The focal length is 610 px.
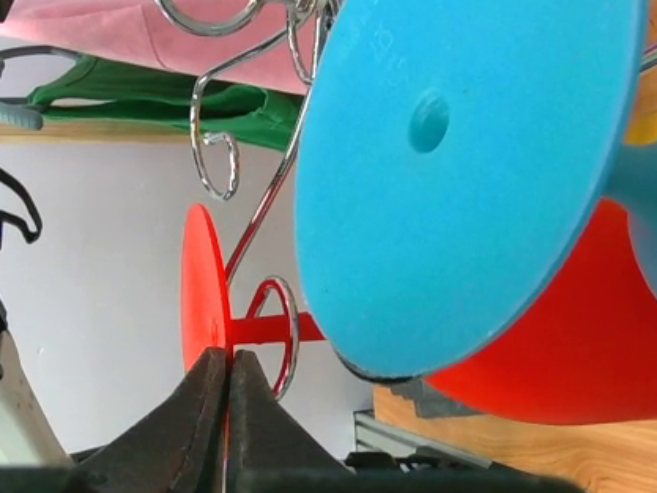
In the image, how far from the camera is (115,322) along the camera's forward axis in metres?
0.859

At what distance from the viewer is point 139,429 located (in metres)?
0.090

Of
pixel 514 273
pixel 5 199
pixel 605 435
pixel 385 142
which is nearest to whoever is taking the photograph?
pixel 514 273

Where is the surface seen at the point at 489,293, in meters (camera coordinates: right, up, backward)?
(0.019, -0.006, -0.074)

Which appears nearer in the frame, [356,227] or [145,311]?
[356,227]

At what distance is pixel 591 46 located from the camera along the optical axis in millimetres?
65

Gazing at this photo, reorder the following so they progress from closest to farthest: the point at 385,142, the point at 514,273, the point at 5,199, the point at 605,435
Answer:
the point at 514,273
the point at 385,142
the point at 605,435
the point at 5,199

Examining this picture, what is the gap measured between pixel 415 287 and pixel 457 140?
0.020 m

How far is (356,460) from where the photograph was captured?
621 millimetres

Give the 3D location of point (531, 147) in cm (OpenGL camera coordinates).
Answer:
(2.2, 1.1, -7.1)

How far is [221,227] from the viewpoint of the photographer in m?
0.931

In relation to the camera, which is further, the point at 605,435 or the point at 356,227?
the point at 605,435

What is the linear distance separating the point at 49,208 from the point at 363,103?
0.844m

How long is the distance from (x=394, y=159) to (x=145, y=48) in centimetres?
38.1

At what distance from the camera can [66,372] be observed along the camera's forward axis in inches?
32.39

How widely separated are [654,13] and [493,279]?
47.3 centimetres

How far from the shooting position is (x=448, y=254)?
3.22 inches

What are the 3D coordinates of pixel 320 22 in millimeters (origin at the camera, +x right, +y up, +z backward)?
(-3, 63, -179)

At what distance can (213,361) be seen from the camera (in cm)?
12.9

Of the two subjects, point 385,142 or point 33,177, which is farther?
point 33,177

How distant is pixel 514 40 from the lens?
7.6 centimetres

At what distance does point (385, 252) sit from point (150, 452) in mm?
45
